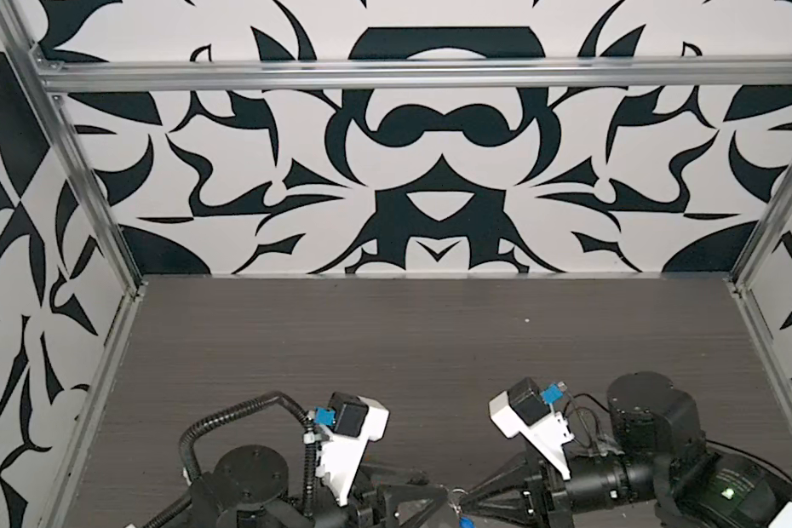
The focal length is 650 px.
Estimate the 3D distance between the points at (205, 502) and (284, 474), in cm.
6.1
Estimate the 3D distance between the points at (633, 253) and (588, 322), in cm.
17.2
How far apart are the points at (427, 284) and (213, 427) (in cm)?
83.6
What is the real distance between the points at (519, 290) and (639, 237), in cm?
24.3
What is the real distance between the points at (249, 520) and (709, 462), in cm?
39.0
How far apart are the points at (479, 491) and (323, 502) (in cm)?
15.0
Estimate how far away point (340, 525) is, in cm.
56.4
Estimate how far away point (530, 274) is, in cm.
127.7
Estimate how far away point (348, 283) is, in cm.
126.2
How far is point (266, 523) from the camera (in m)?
0.496
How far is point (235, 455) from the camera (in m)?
0.503
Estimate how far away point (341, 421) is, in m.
0.550
